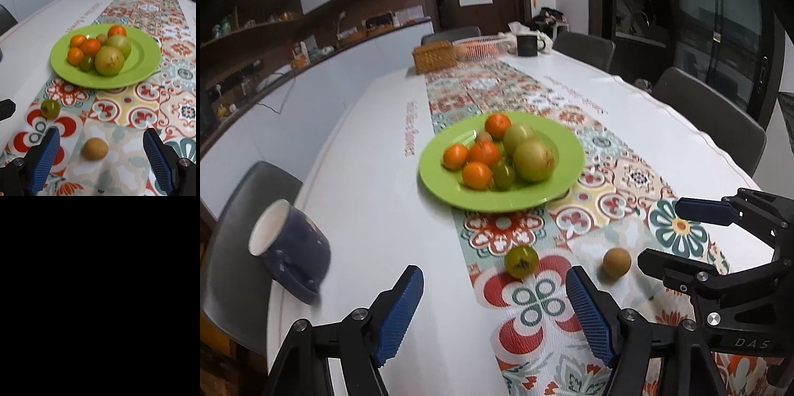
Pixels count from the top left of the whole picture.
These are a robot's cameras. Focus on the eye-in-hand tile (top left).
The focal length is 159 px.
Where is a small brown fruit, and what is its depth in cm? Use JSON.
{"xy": [96, 149], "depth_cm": 17.0}
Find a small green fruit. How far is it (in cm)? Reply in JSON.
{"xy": [50, 109], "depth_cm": 20.7}
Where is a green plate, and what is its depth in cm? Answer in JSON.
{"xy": [145, 60], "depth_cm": 28.3}
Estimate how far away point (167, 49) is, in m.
0.332
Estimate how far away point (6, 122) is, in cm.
21.7
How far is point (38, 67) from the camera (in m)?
0.307
